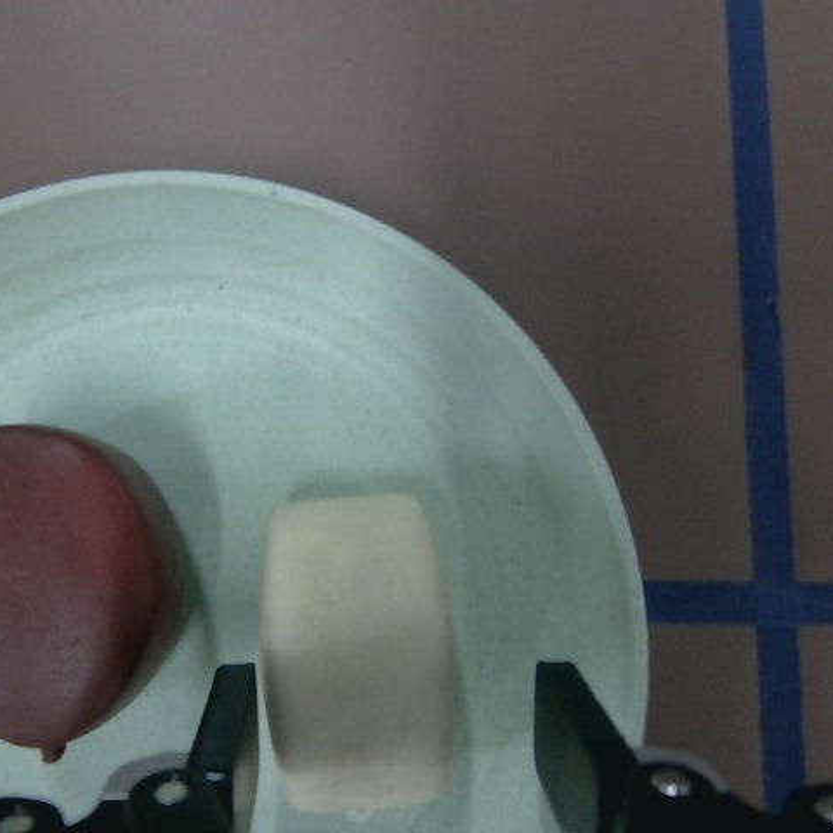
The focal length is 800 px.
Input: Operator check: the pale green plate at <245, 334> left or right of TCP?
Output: left
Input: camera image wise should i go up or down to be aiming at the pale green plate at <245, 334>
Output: I'd say up.
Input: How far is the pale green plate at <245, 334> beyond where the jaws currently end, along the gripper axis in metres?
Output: Around 0.039 metres to go.
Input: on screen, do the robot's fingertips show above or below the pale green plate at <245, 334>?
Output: The robot's fingertips appear below the pale green plate at <245, 334> in the image.
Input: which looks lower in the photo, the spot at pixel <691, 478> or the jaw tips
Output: The jaw tips are lower in the photo.
